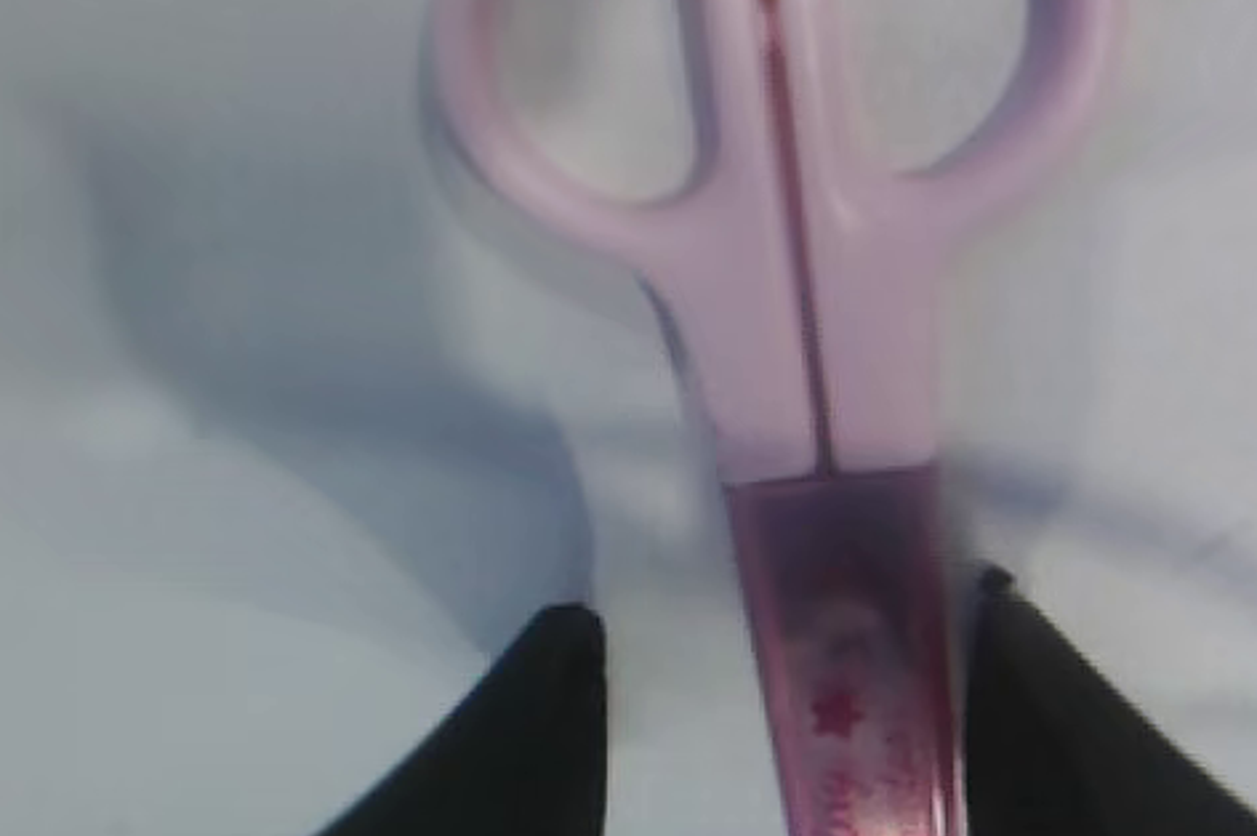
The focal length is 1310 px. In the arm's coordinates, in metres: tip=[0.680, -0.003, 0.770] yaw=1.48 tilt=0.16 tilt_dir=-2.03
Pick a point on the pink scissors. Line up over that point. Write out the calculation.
Pink scissors: at (792, 264)
Where the gripper would land: (785, 699)
Error right in the image ≈ -0.001 m
Error up in the image ≈ 0.040 m
Image right, in the arm's axes = (cos(yaw), sin(yaw)) = (cos(1.48), sin(1.48)) = (0.091, 0.996)
Image up, in the arm's axes = (-sin(yaw), cos(yaw)) = (-0.996, 0.091)
Move = error right × image right + error up × image up = -0.001 × (0.091, 0.996) + 0.040 × (-0.996, 0.091) = (-0.040, 0.003) m
Target = tip + move = (0.680, -0.003) + (-0.040, 0.003) = (0.640, 0.000) m
Distance to move = √((-0.040)² + 0.003²) = 0.040 m
Lined up before moving (within 0.02 m)? 0.040 ≥ 0.02, so no
